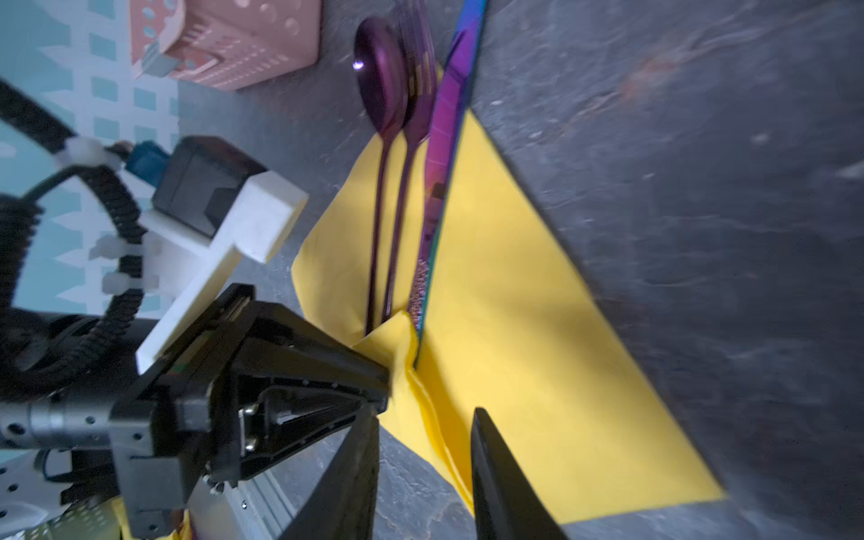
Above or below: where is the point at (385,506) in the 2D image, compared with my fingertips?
Below.

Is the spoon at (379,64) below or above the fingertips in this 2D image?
Above.

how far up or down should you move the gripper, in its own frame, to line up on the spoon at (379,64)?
Up 10.1cm.

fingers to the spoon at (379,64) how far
About 15.4cm.

